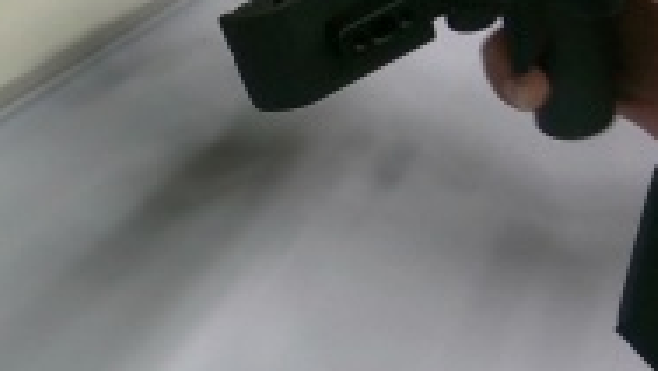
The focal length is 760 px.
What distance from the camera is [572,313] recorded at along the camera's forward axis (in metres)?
0.28

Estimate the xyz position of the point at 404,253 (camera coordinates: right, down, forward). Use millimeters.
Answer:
(24, 23, 266)

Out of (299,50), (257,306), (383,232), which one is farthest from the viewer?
(383,232)

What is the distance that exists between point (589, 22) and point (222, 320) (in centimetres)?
13.4

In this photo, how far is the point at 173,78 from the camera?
0.940ft

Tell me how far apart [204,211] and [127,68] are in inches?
2.94

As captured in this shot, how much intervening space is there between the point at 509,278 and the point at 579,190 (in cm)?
7.5

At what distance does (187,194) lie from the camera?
24.6 cm

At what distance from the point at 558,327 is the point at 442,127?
98mm

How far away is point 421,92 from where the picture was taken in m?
0.35

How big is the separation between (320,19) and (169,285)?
0.10 metres

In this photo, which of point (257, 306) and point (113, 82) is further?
point (113, 82)

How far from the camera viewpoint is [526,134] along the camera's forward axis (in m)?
0.35

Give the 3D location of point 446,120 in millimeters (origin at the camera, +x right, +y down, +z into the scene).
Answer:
(47, -28, 337)

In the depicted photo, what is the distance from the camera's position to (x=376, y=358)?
0.23 metres

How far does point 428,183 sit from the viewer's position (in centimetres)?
30.0

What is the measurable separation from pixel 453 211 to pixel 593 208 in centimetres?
7.0

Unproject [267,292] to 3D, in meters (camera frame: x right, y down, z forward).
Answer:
(-0.019, 0.032, 0.230)

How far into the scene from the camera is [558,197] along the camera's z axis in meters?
0.33

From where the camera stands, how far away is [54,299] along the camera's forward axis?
198 mm

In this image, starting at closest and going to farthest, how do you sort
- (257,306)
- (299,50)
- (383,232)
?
(299,50)
(257,306)
(383,232)

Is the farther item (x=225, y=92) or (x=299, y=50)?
(x=225, y=92)
